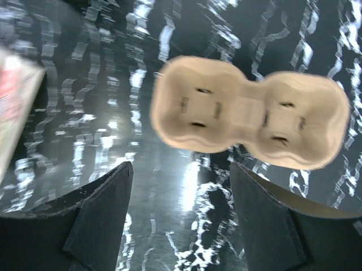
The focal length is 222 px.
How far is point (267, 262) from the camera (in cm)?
8.5
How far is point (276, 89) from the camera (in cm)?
25.9
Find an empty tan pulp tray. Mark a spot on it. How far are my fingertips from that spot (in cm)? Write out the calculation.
Where the fingertips would meet: pixel (180, 166), depth ≈ 14.9 cm
Empty tan pulp tray: pixel (249, 113), depth ≈ 24.6 cm
Ahead = object depth − fingertip depth = 24.6 − 14.9 = 9.7 cm
Right of the fingertips ≈ 7.5 cm
Down from the fingertips ≈ -4.6 cm
Straight-line distance = √(ahead² + right² + down²) = √(9.7² + 7.5² + (-4.6)²) = 13.1 cm
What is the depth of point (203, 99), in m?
0.29
